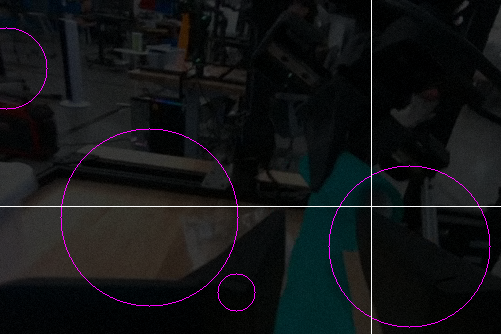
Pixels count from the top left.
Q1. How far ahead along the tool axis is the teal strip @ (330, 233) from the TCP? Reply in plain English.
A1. The teal strip @ (330, 233) is 63 mm ahead.

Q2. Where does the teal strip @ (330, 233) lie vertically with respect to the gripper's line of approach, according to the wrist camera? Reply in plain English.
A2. Target offset 44 mm down.

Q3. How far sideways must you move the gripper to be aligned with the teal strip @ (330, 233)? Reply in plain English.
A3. Roughly 14 mm to the right.

